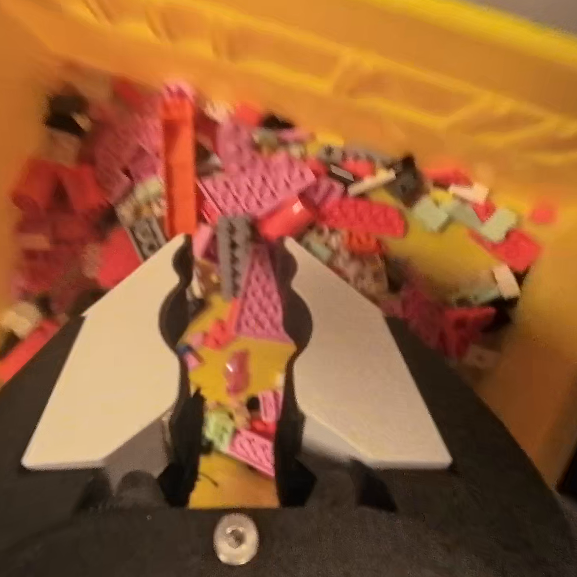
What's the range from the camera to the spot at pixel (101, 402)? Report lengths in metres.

0.069 metres

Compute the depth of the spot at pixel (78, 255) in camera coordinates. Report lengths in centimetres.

18.9 centimetres

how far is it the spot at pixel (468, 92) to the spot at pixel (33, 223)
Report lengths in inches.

7.6 inches

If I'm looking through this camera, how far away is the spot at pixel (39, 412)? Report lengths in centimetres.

6.6 centimetres

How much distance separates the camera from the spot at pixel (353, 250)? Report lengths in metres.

0.202 metres

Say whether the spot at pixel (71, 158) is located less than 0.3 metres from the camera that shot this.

yes

